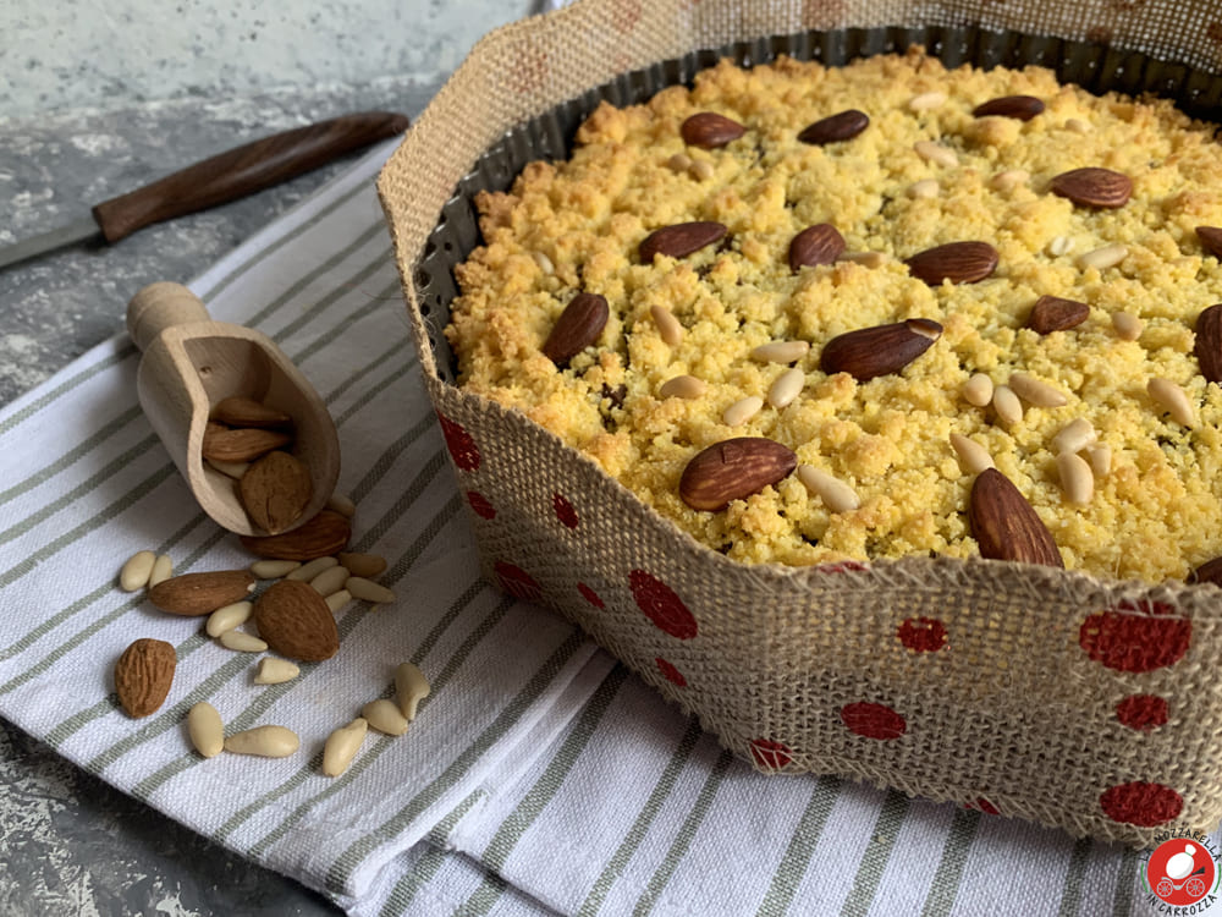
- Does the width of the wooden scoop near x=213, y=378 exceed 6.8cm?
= nope
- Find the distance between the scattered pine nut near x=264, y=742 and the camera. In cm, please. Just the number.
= 32.5
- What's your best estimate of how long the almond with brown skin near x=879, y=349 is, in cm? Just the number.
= 2.5
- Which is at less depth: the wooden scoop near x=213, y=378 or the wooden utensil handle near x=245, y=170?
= wooden scoop
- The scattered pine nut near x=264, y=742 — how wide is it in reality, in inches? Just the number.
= 0.2
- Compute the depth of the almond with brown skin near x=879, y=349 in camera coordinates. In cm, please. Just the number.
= 33.3
